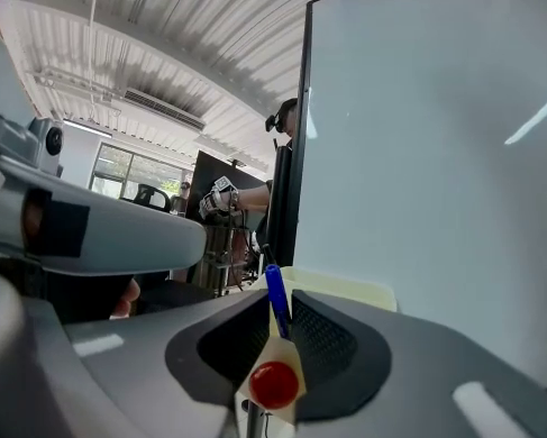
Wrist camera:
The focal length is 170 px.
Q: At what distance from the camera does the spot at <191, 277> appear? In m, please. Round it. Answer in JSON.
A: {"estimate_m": 1.2}
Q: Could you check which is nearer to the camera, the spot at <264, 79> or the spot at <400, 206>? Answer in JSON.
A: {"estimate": "spot at <400, 206>"}
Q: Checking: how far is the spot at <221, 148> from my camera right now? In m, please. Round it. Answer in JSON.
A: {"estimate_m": 3.6}
